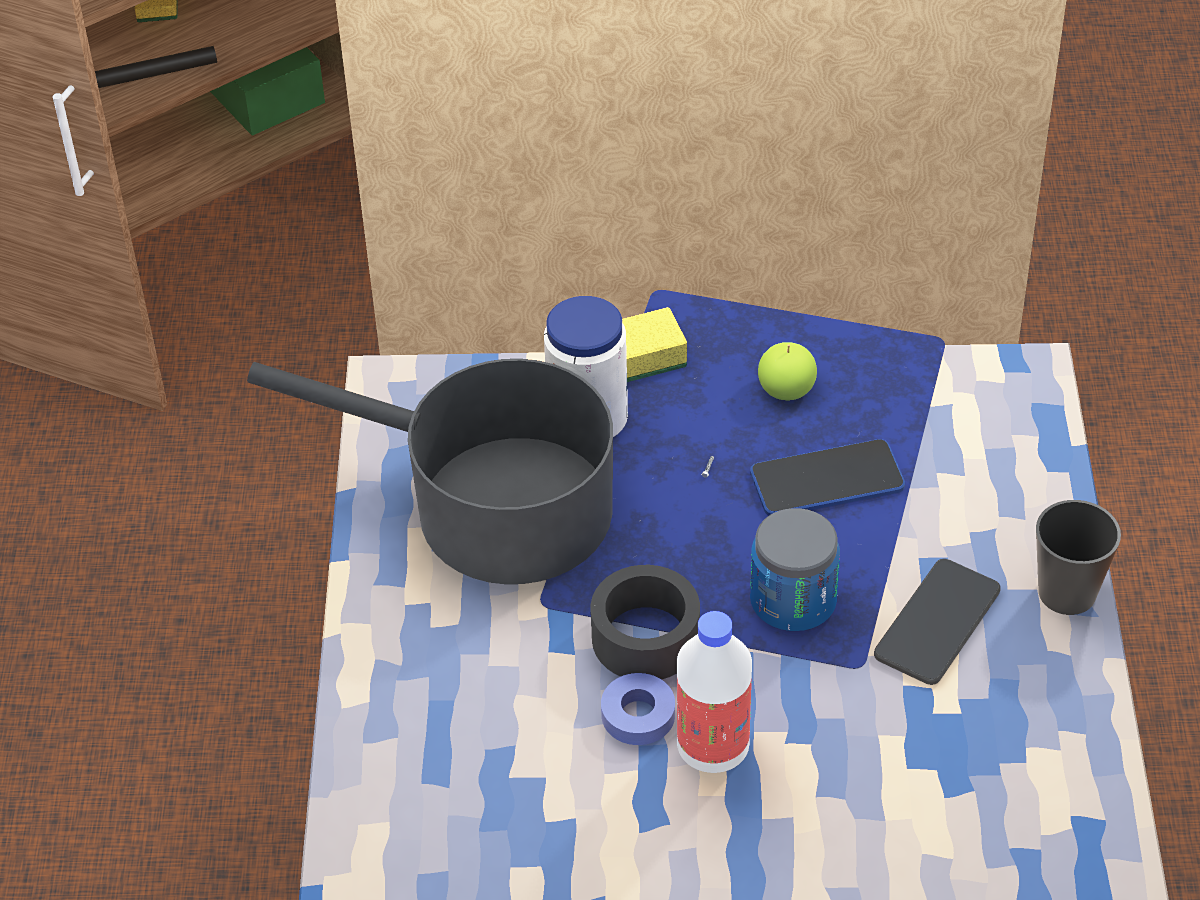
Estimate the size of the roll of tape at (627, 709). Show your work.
Actual size: about 6.8 cm
Edges: (601, 709), (674, 709)
Size in pixels = 674 - 601 = 73 px
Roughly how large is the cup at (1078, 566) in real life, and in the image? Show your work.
Actual size: about 10.9 cm
Edges: (1078, 500), (1078, 613)
Size in pixels = 613 - 500 = 113 px
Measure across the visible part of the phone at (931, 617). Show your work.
Actual size: about 7.0 cm
Edges: (908, 601), (966, 641)
Size in pixels = sqrt((966 - 908)^2 + (641 - 601)^2) = 70 px
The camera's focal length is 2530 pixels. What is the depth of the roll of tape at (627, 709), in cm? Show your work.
Distance = focal length * actual size / size in pixels = 2530 * 6.8 / 73 = 235.7 cm
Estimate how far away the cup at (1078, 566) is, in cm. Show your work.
Distance = focal length * actual size / size in pixels = 2530 * 10.9 / 113 = 244.0 cm
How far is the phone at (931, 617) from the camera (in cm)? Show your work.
Distance = focal length * actual size / size in pixels = 2530 * 7.0 / 70 = 253.0 cm
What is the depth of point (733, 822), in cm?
228.7
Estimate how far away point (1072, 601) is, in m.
2.42
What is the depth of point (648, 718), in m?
2.34
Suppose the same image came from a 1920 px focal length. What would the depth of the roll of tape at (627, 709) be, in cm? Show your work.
Distance = focal length * actual size / size in pixels = 1920 * 6.8 / 73 = 178.8 cm
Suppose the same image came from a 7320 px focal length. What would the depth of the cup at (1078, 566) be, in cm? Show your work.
Distance = focal length * actual size / size in pixels = 7320 * 10.9 / 113 = 706.1 cm
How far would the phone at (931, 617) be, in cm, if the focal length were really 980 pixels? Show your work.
Distance = focal length * actual size / size in pixels = 980 * 7.0 / 70 = 98.0 cm
